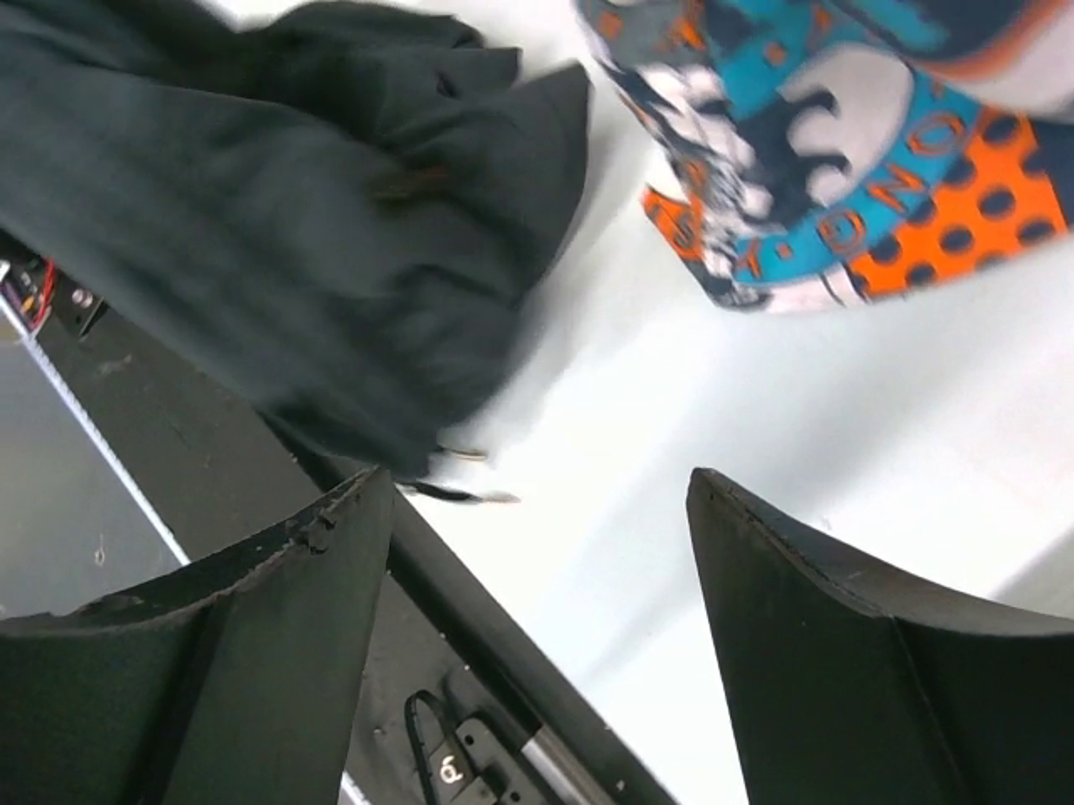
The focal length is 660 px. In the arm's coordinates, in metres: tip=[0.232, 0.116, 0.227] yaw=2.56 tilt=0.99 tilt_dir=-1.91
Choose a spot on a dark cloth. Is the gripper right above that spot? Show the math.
Dark cloth: at (286, 218)
Where the gripper would land: (680, 459)
Gap right in the picture ~ -0.149 m
Gap up in the picture ~ 0.107 m
Picture right, in the arm's axes = (cos(yaw), sin(yaw)) = (cos(2.56), sin(2.56)) = (-0.836, 0.549)
Picture up, in the arm's axes = (-sin(yaw), cos(yaw)) = (-0.549, -0.836)
Move = gap right * picture right + gap up * picture up = -0.149 * (-0.836, 0.549) + 0.107 * (-0.549, -0.836) = (0.066, -0.171) m
Target = tip + move = (0.232, 0.116) + (0.066, -0.171) = (0.298, -0.055) m
Distance to move = sqrt(0.066**2 + (-0.171)**2) = 0.183 m
Lined up (within 0.02 m)? 0.183 >= 0.02, so no
